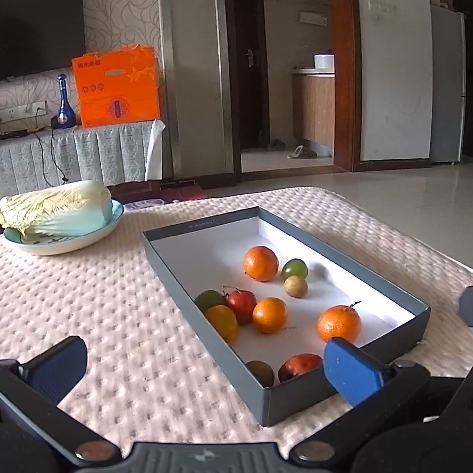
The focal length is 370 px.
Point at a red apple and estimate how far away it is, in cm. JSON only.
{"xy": [241, 303], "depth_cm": 34.1}
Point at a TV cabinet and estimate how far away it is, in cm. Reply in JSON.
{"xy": [48, 165], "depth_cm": 174.3}
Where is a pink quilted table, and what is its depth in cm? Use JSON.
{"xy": [8, 300], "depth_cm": 41.7}
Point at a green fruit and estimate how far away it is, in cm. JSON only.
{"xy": [295, 269], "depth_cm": 39.3}
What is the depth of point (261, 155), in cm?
326.7
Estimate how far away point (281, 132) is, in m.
3.660
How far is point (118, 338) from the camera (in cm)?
34.7
